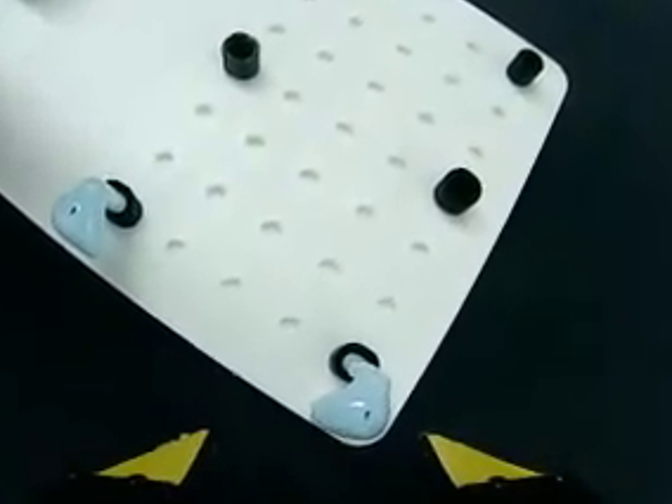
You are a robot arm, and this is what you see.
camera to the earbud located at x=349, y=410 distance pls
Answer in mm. It's about 106 mm away.
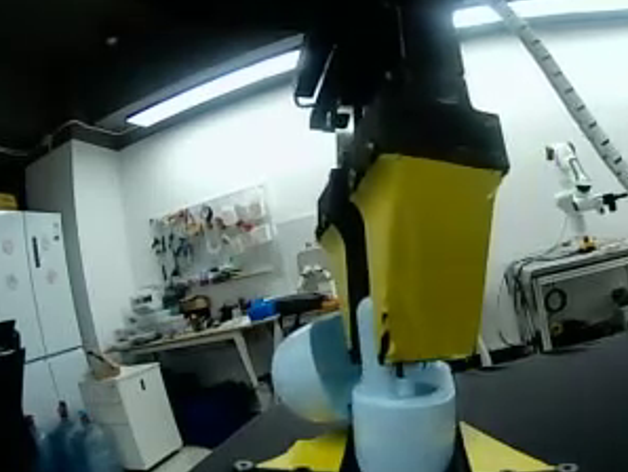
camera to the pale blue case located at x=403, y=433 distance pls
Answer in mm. It's about 87 mm away.
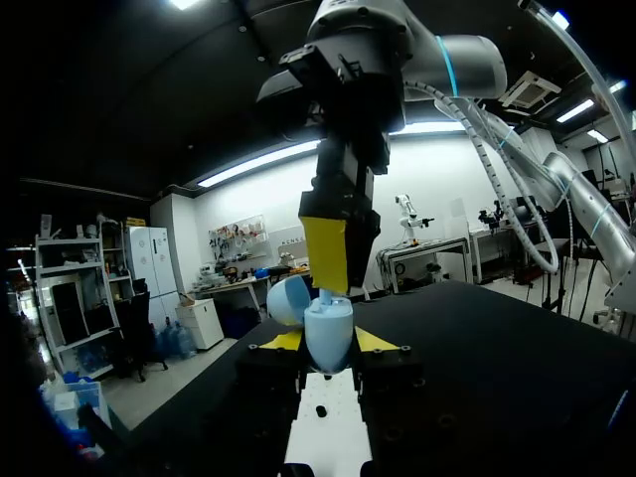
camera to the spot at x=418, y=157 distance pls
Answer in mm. It's about 2932 mm away.
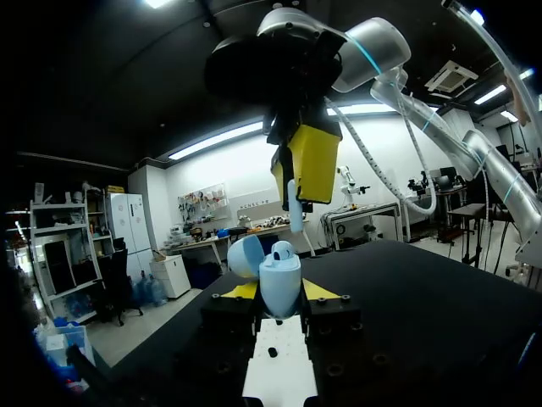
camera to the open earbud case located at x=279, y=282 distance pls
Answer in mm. It's about 95 mm away.
